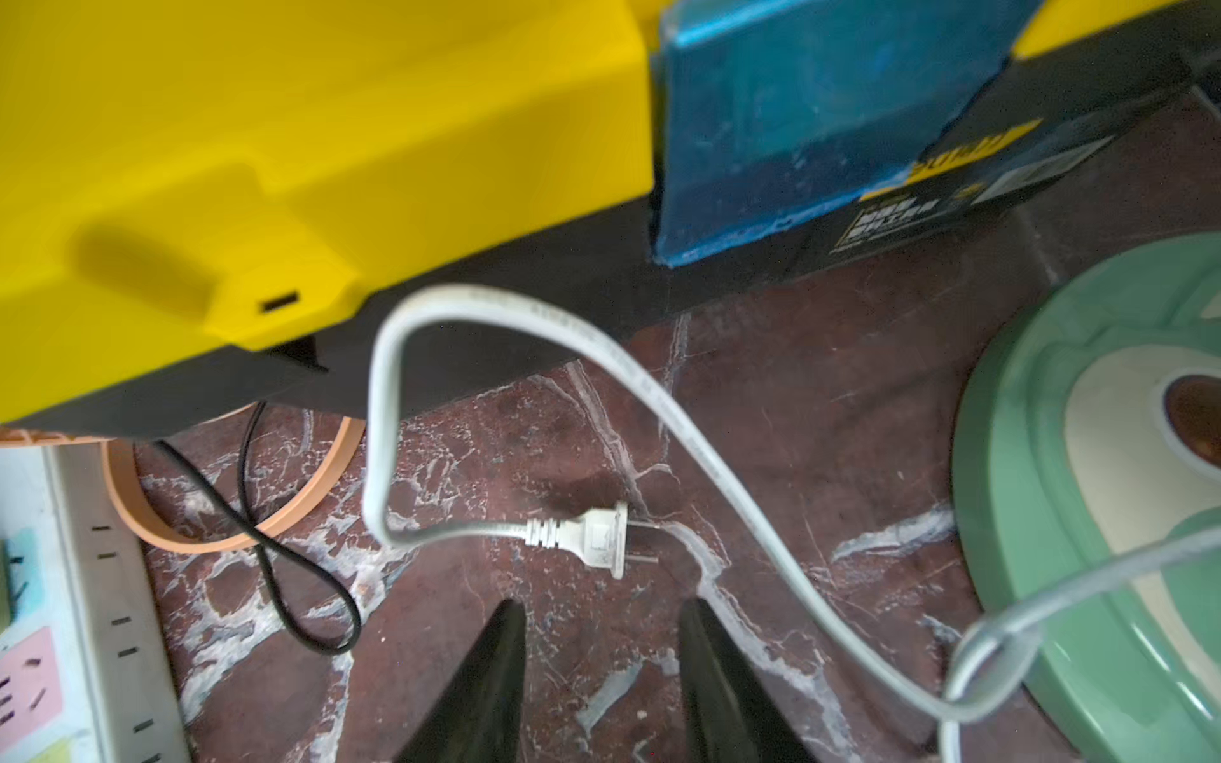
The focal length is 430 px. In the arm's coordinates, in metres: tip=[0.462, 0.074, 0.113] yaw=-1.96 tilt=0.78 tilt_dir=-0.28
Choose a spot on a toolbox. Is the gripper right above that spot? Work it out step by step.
Toolbox: at (317, 151)
Spot straight below the gripper: (627, 574)
Error right in the picture ≈ -0.032 m
Error up in the picture ≈ 0.063 m
Picture right, in the arm's axes = (cos(yaw), sin(yaw)) = (cos(-1.96), sin(-1.96)) = (-0.379, -0.925)
Picture up, in the arm's axes = (-sin(yaw), cos(yaw)) = (0.925, -0.379)
Move = error right × picture right + error up × picture up = -0.032 × (-0.379, -0.925) + 0.063 × (0.925, -0.379) = (0.070, 0.006) m
Target = tip + move = (0.462, 0.074) + (0.070, 0.006) = (0.532, 0.080) m
Length of the move = √(0.070² + 0.006²) = 0.070 m
Lined up (within 0.02 m)? 0.070 ≥ 0.02, so no
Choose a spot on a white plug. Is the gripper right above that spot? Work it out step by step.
White plug: at (595, 533)
Spot straight below the gripper: (627, 574)
Error right in the picture ≈ -0.012 m
Error up in the picture ≈ 0.016 m
Picture right, in the arm's axes = (cos(yaw), sin(yaw)) = (cos(-1.96), sin(-1.96)) = (-0.379, -0.925)
Picture up, in the arm's axes = (-sin(yaw), cos(yaw)) = (0.925, -0.379)
Move = error right × picture right + error up × picture up = -0.012 × (-0.379, -0.925) + 0.016 × (0.925, -0.379) = (0.019, 0.005) m
Target = tip + move = (0.462, 0.074) + (0.019, 0.005) = (0.481, 0.079) m
Length of the move = √(0.019² + 0.005²) = 0.01965 m
Lined up (within 0.02 m)? 0.01965 < 0.02, so yes
